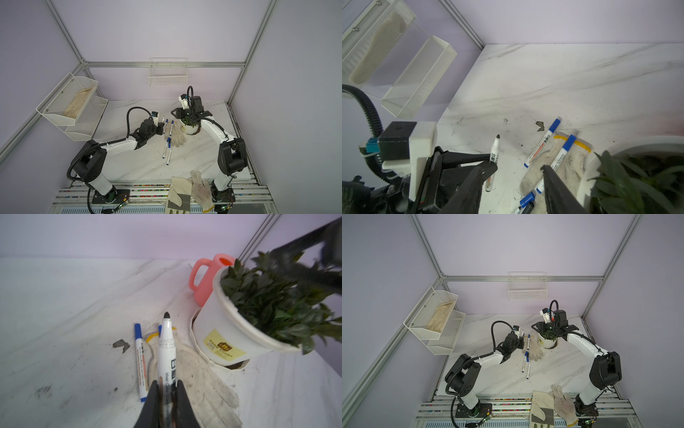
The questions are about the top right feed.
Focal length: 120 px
the loose blue cap located at column 527, row 200 forward distance from tips along the tool axis (m):
0.085
the loose blue cap located at column 527, row 200 left-right offset from the gripper axis (m; positive means right):
0.038
gripper-frame vertical shift to the loose blue cap located at column 527, row 200 (m; count up as positive):
-0.212
